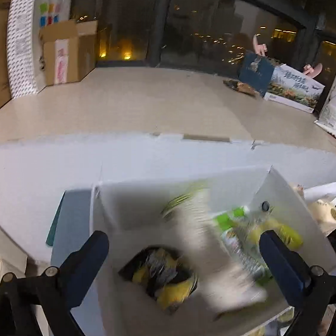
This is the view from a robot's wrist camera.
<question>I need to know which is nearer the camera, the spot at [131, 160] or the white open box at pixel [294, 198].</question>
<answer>white open box at pixel [294, 198]</answer>
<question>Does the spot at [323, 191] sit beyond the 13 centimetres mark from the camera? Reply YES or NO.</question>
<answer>YES</answer>
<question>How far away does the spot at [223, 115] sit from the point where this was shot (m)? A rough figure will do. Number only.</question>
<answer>0.38</answer>
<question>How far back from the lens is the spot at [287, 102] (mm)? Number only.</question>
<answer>576</answer>
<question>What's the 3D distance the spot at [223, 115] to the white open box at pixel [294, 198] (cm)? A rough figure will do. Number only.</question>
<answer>23</answer>
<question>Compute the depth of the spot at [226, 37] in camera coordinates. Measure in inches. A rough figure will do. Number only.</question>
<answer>24</answer>
